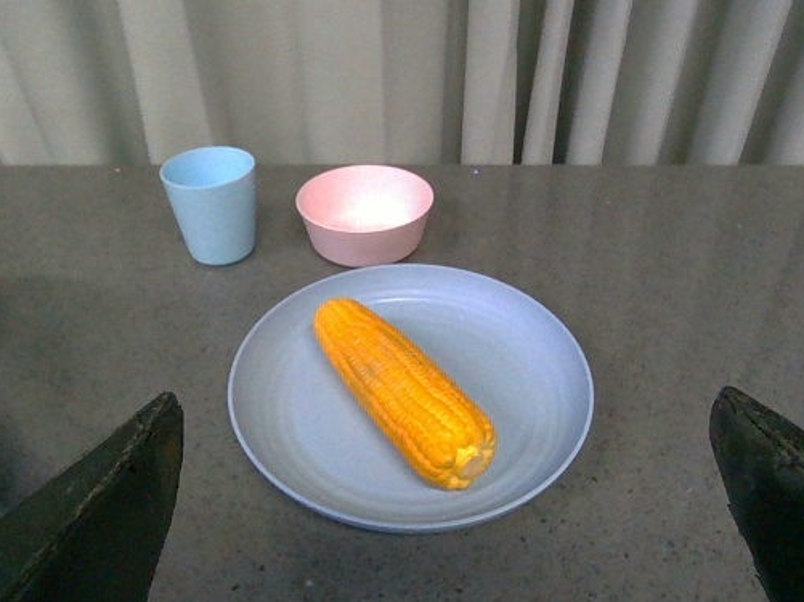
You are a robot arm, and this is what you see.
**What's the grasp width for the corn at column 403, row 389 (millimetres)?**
48 millimetres

